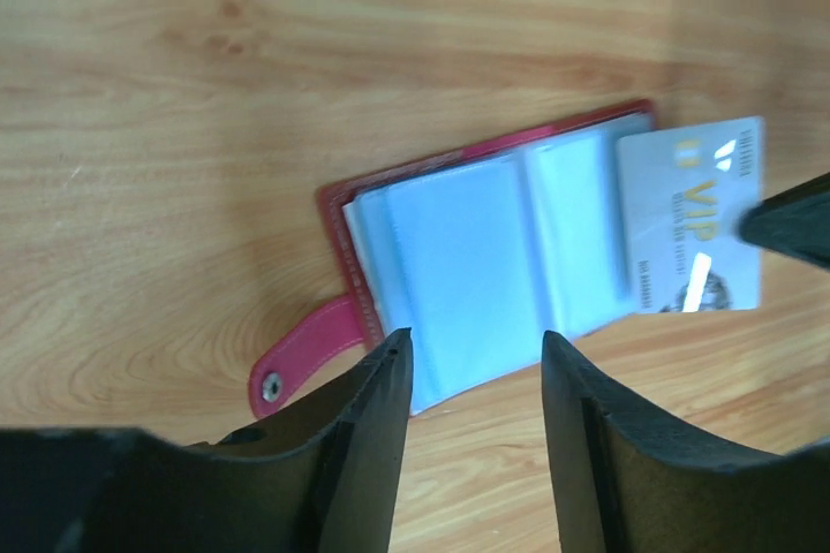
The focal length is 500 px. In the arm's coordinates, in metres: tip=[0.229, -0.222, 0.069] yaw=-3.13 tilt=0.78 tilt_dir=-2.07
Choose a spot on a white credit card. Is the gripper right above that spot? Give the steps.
White credit card: pixel (689, 167)
Spot straight below the gripper: (415, 296)
Error right in the image ≈ 0.106 m
Error up in the image ≈ 0.052 m
Image right, in the arm's axes = (cos(yaw), sin(yaw)) = (cos(-3.13), sin(-3.13)) = (-1.000, -0.012)
Image up, in the arm's axes = (-sin(yaw), cos(yaw)) = (0.012, -1.000)
Move = error right × image right + error up × image up = 0.106 × (-1.000, -0.012) + 0.052 × (0.012, -1.000) = (-0.105, -0.053) m
Goal = tip + move = (0.229, -0.222) + (-0.105, -0.053) = (0.124, -0.275) m
Length of the move = √((-0.105)² + (-0.053)²) = 0.118 m
Lined up (within 0.02 m)? 0.118 ≥ 0.02, so no
